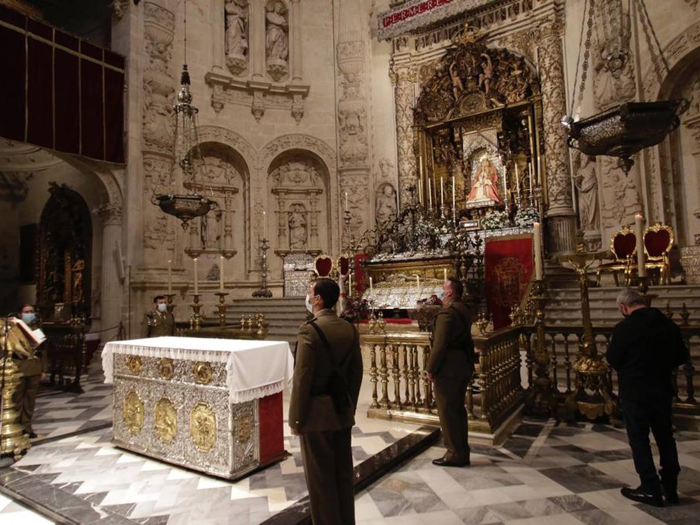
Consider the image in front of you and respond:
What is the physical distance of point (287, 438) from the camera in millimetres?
4721

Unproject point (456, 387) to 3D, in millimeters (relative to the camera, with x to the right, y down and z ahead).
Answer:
(879, 1033, 3778)

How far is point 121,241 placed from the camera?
35.3ft

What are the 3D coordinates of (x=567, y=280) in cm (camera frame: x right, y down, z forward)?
(443, 36, 939)

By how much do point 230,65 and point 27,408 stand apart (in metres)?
11.5

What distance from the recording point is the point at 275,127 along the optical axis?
14.0m

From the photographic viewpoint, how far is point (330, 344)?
2.52 meters

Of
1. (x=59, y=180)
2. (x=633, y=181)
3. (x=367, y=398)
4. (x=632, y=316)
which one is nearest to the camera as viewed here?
(x=632, y=316)

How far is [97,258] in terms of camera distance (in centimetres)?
1113

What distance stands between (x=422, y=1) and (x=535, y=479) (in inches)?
538

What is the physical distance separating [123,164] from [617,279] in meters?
11.3

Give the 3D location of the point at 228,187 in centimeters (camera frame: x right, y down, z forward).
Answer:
(-365, -224, 1338)

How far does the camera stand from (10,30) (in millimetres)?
8912

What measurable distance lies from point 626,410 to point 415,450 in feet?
5.83

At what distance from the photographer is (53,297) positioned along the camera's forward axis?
11.4 metres

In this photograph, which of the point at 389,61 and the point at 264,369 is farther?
the point at 389,61

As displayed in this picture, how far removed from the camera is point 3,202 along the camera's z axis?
13064 millimetres

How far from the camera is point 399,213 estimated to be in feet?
44.2

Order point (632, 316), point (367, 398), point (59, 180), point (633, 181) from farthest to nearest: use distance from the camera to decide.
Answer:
point (59, 180) > point (633, 181) > point (367, 398) > point (632, 316)

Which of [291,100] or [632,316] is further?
[291,100]

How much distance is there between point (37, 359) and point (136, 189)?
6989 mm

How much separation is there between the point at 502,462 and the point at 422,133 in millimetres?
11487
